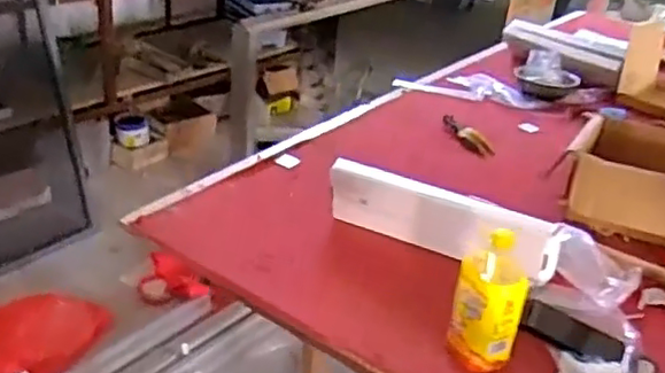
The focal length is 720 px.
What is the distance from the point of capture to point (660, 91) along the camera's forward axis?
2.489 m

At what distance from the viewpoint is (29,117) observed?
2561mm

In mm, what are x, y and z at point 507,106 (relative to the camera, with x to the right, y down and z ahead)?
(491, -226, 2027)

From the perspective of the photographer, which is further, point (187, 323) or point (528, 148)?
point (187, 323)

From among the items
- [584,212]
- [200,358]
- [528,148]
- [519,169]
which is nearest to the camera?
[584,212]

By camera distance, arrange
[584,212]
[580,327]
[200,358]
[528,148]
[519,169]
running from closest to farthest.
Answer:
[580,327] → [584,212] → [519,169] → [528,148] → [200,358]

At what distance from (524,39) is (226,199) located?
1264 millimetres

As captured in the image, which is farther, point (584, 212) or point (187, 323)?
point (187, 323)

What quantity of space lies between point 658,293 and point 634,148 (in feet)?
1.407

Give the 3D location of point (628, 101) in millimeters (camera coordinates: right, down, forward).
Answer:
(883, -253, 2149)

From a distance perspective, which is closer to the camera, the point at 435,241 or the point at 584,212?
the point at 435,241

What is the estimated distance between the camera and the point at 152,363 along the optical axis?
214.6cm

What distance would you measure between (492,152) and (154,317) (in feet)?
3.883

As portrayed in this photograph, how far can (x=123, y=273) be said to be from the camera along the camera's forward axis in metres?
2.301

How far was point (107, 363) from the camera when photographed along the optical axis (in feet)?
7.020

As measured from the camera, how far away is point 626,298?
1.220 m

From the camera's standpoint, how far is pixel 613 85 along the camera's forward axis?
7.137ft

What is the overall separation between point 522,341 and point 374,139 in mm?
773

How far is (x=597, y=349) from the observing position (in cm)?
121.4

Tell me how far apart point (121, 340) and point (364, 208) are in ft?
3.965

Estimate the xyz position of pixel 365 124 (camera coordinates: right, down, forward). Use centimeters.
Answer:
(8.5, -15.8, 184.6)

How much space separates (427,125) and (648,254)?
0.644m

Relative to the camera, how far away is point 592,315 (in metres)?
1.235
